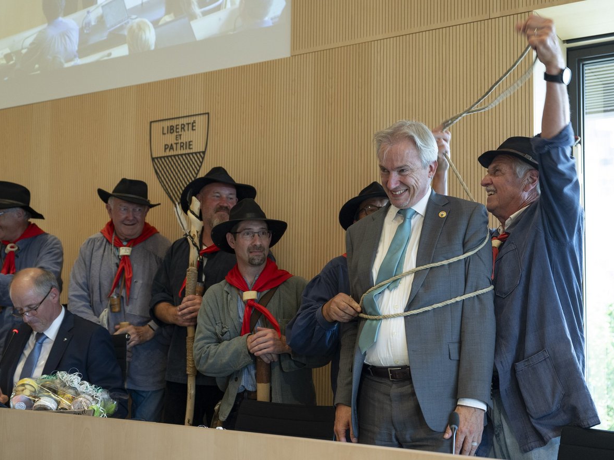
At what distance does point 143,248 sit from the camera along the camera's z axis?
4.32m

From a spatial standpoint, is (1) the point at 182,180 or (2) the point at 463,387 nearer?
(2) the point at 463,387

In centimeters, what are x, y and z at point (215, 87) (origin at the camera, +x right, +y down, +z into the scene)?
(-60, -94, 471)

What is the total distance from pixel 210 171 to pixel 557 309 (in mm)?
2282

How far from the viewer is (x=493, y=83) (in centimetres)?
376

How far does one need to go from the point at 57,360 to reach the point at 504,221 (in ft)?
7.07

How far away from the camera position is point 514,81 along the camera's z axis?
3750 mm

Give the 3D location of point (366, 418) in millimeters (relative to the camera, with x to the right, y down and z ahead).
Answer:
(212, 678, 2575)

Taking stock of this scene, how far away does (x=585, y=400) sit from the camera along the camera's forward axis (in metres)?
2.30

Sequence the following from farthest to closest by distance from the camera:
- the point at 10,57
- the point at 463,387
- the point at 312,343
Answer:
the point at 10,57
the point at 312,343
the point at 463,387

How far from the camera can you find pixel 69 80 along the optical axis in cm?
539

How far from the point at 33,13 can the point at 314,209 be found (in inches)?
125

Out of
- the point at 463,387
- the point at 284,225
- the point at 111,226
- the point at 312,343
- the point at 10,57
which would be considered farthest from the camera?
the point at 10,57

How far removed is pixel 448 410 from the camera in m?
2.41

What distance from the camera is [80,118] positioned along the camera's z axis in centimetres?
528

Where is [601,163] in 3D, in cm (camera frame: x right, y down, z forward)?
(155, -35, 380)

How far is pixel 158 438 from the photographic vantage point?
214 cm

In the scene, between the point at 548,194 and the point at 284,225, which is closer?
the point at 548,194

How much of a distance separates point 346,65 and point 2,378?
2.55 meters

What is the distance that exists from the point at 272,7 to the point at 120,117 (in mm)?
1383

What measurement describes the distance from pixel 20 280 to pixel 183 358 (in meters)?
0.94

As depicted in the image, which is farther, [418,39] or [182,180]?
[182,180]

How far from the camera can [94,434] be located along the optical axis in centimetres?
226
